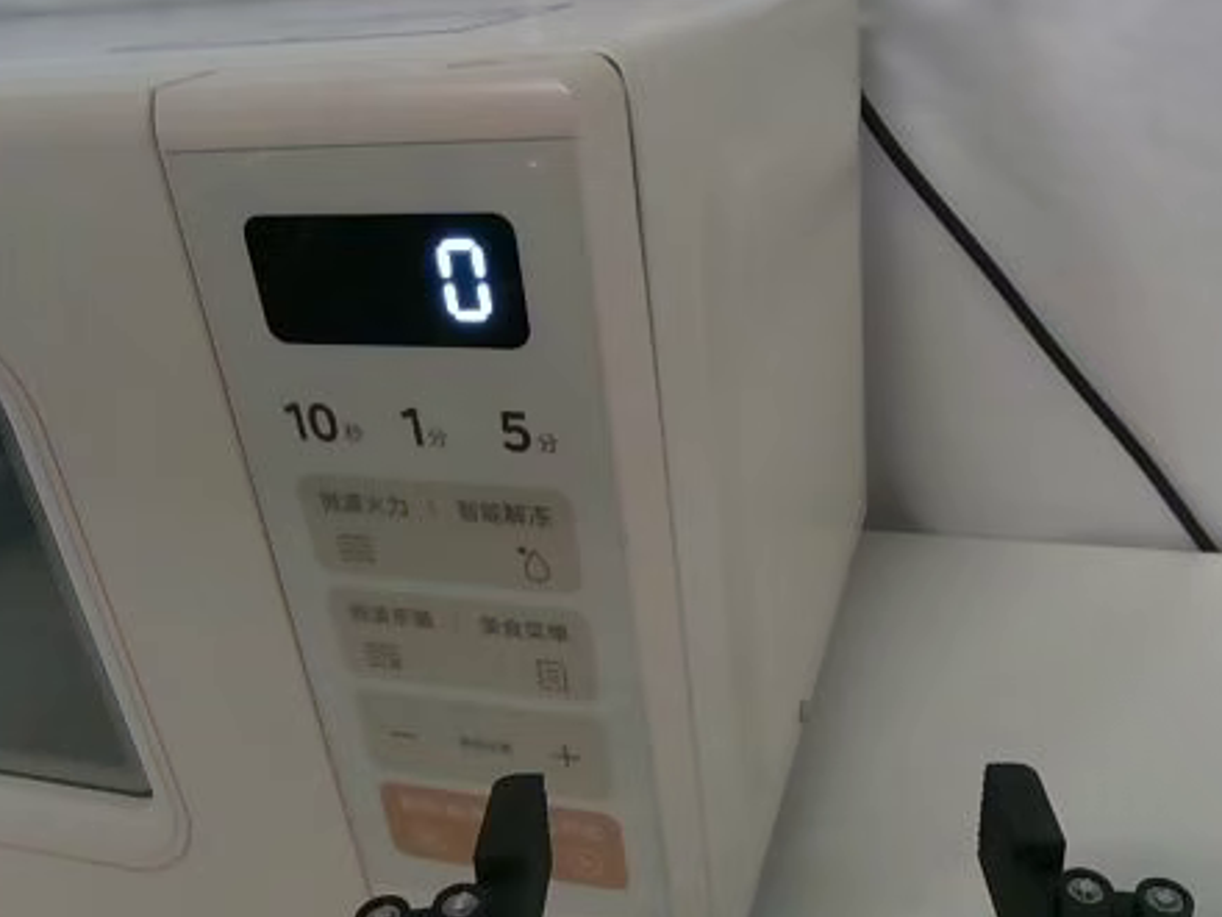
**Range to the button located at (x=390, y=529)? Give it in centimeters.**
21.3 cm

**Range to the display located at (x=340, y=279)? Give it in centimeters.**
19.0 cm

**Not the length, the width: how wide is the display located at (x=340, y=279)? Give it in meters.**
0.023 m

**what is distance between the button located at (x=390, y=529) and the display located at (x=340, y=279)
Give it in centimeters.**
5.1 cm

